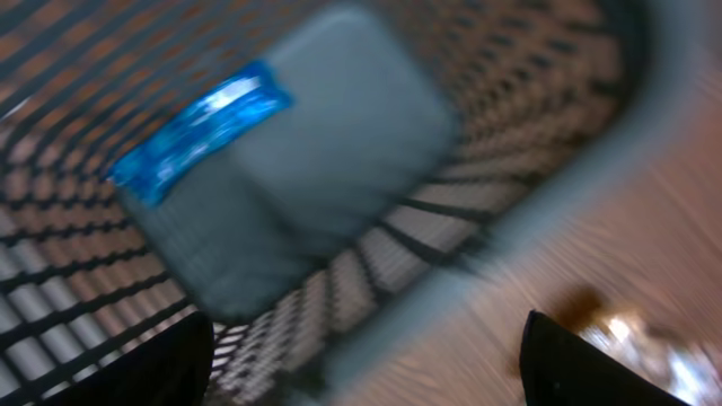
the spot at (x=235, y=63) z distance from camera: 378 mm
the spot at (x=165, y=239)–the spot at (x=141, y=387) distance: 387 mm
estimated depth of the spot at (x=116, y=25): 256 mm
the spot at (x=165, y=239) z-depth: 412 mm
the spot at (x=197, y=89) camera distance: 374 mm
